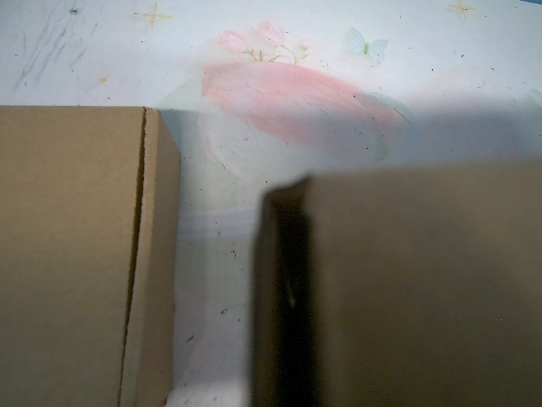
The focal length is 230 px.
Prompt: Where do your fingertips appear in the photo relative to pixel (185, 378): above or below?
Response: In the photo, the fingertips are above pixel (185, 378).

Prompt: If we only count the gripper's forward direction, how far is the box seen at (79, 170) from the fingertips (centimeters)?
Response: 5.0 cm ahead.

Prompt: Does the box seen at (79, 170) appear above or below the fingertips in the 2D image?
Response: The box seen at (79, 170) appears above the fingertips in the 2D image.

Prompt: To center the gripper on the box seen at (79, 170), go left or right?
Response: Confirmed: left.

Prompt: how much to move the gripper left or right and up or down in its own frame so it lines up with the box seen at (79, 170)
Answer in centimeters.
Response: You'd move 10.4 cm left and 5.9 cm up.

